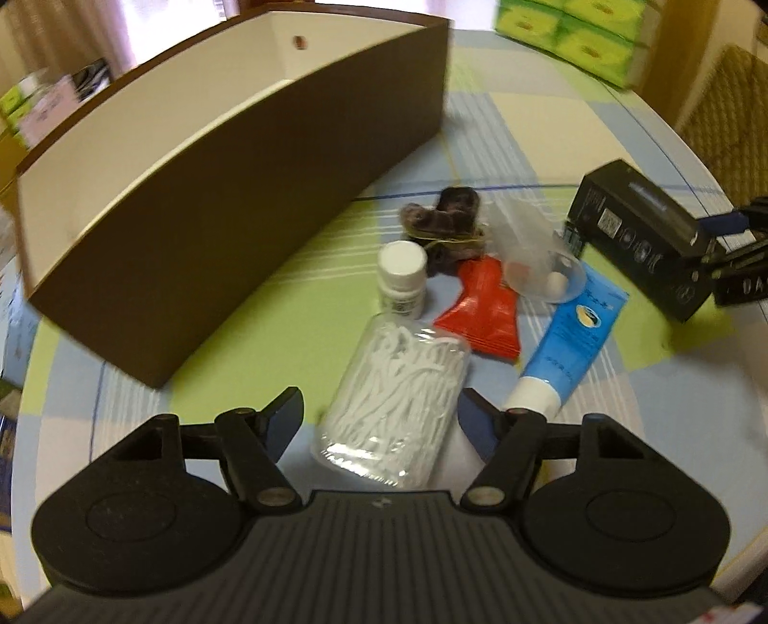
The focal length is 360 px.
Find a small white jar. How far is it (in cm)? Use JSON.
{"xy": [401, 258], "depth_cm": 18.4}
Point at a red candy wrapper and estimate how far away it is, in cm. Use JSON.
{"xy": [484, 315], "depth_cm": 19.1}
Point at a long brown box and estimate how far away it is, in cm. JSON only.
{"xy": [156, 271], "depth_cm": 15.4}
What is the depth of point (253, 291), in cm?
23.3
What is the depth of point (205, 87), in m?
0.32
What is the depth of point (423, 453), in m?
0.16
